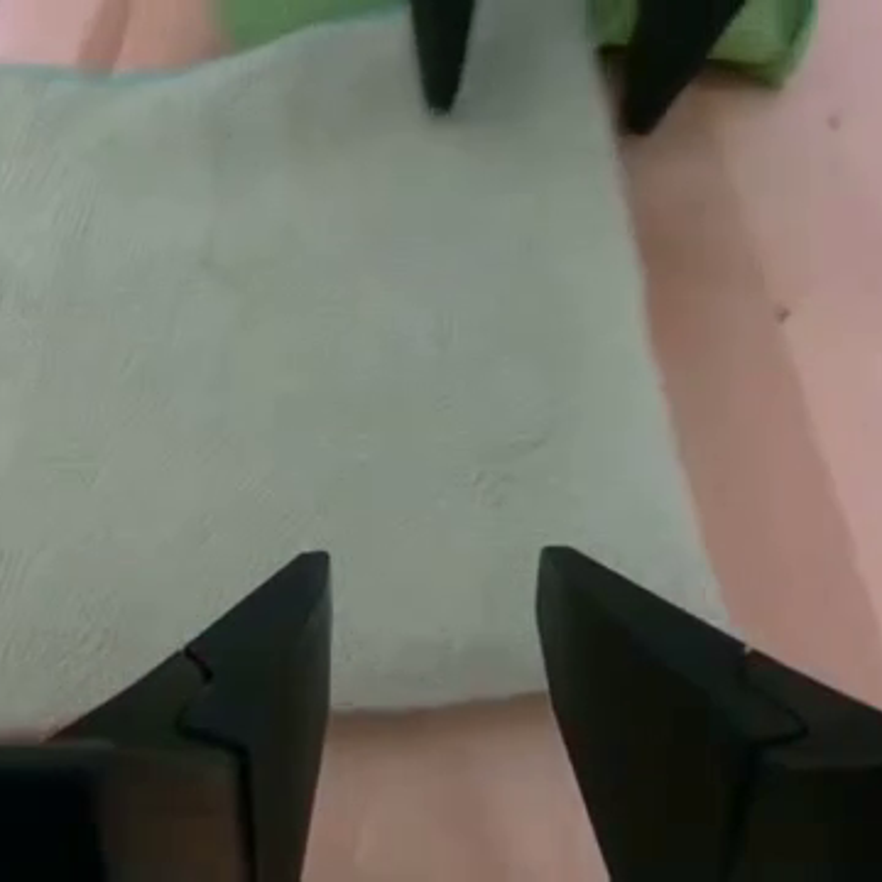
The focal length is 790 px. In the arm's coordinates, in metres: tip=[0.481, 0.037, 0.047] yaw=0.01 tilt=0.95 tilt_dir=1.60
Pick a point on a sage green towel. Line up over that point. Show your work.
Sage green towel: at (224, 331)
Where the gripper would land: (419, 690)
Gap right in the picture ~ -0.045 m
Gap up in the picture ~ 0.087 m
Picture right, in the arm's axes = (cos(yaw), sin(yaw)) = (cos(0.01), sin(0.01)) = (1.000, 0.010)
Picture up, in the arm's axes = (-sin(yaw), cos(yaw)) = (-0.010, 1.000)
Move = gap right * picture right + gap up * picture up = -0.045 * (1.000, 0.010) + 0.087 * (-0.010, 1.000) = (-0.046, 0.087) m
Target = tip + move = (0.481, 0.037) + (-0.046, 0.087) = (0.435, 0.124) m
Length of the move = sqrt((-0.046)**2 + 0.087**2) = 0.098 m
Already lined up (within 0.02 m)? 0.098 >= 0.02, so no
